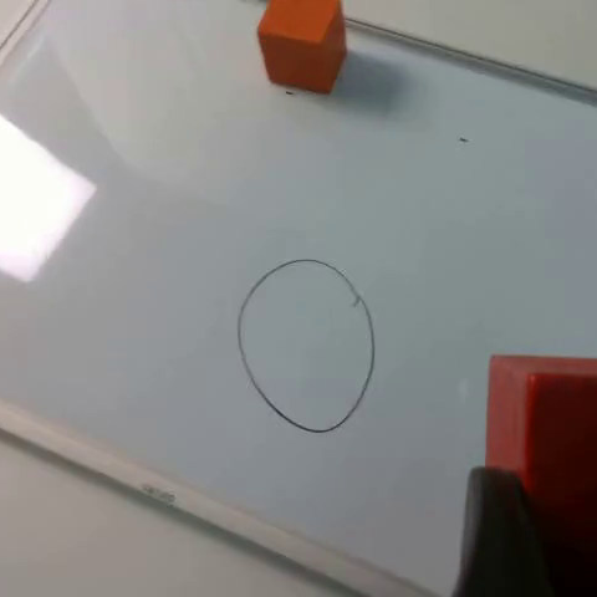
After rotating the image 180 degrees, would the solid red-orange cube @ <301, 31> be shown lower than the thin black circle @ <295, 261>?
=> yes
Which is safer from a crop that removes the top part of the photo, the solid red-orange cube @ <301, 31> or the drawn circle @ <306, 310>?
=> the drawn circle
